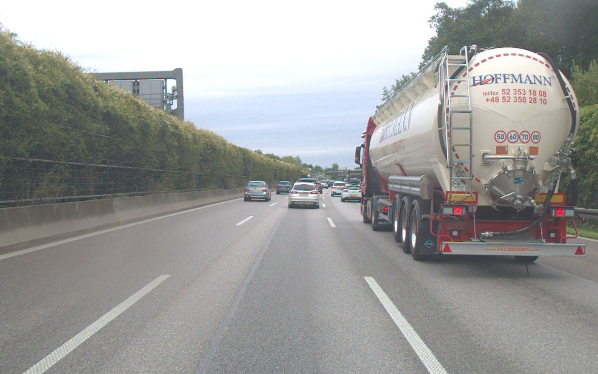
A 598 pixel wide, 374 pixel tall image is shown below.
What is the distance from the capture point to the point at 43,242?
15.3 metres

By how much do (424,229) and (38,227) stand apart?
9.13 metres

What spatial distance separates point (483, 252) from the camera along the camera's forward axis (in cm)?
972

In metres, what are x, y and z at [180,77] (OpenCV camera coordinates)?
(-7.61, -6.69, 41.52)

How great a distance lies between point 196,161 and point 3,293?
30508 mm

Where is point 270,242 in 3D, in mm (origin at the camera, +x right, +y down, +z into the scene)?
(-719, 1349, 16420)

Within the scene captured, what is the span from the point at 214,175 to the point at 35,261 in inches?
1412

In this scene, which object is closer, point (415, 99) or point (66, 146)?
point (415, 99)

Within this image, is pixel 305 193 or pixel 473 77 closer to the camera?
pixel 473 77

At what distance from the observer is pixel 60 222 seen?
1686 centimetres

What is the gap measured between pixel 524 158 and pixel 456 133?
3.54 ft

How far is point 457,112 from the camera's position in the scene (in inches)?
392

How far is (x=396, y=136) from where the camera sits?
52.2ft

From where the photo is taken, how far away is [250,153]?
71082 mm

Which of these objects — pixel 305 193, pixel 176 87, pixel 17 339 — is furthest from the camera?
pixel 176 87

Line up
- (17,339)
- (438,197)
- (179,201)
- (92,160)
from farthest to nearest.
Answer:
1. (179,201)
2. (92,160)
3. (438,197)
4. (17,339)

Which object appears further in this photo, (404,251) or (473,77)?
(404,251)

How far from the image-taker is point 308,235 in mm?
18508

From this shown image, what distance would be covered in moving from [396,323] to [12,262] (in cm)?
787

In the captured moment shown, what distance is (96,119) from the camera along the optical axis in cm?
2206

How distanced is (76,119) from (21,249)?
624cm

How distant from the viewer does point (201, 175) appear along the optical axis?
43064 millimetres

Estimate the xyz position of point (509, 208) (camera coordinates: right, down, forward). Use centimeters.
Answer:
(408, 41, 1239)
